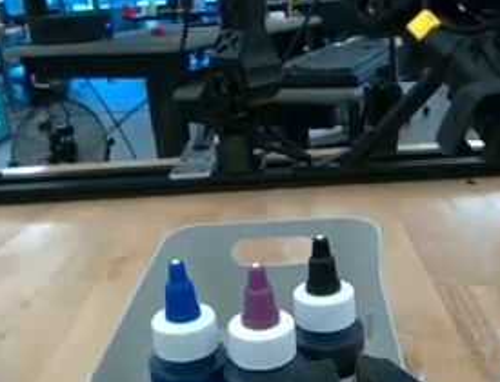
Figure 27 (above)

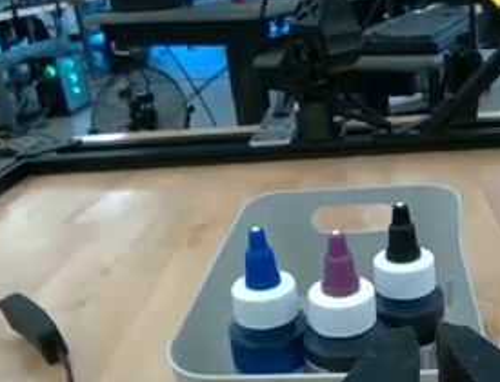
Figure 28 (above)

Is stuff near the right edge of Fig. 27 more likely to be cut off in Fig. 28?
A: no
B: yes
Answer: B: yes
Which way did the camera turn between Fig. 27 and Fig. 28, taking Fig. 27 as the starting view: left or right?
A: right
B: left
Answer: B: left
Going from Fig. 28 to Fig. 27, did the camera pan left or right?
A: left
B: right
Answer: B: right
